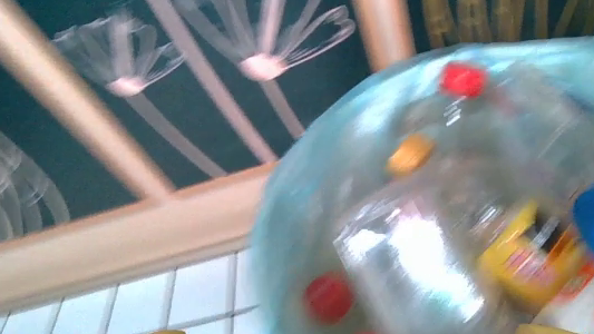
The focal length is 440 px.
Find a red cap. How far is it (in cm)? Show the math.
Pixel: (464, 79)
Endpoints: (440, 80), (486, 80)
Span in pixels = 486 - 440 = 46 px
Real span: about 3.1 cm
Depth = focal length * real span / span in pixels = 440 * 3.1 / 46 = 29.7 cm
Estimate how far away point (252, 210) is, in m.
0.646
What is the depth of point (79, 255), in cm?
67.5
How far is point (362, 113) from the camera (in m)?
0.306
